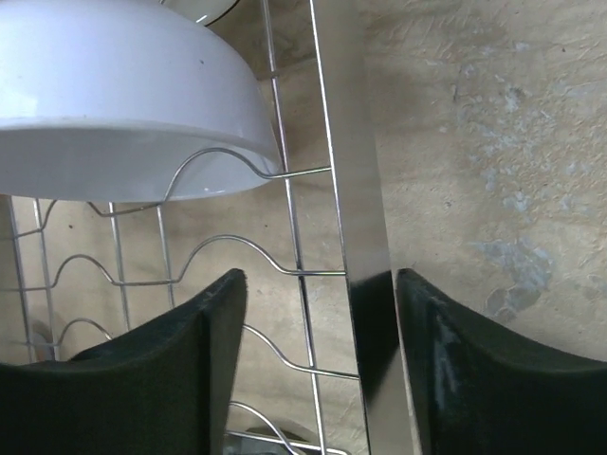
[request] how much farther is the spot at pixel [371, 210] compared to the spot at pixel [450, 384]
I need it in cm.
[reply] 6.1 cm.
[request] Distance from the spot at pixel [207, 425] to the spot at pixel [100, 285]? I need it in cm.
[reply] 26.5 cm.
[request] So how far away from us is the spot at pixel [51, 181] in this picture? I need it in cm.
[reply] 19.3 cm.
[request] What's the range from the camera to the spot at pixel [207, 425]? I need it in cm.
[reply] 9.9 cm.
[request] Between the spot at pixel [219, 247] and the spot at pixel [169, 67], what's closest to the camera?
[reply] The spot at pixel [169, 67].
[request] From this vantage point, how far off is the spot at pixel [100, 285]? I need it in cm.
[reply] 32.8 cm.
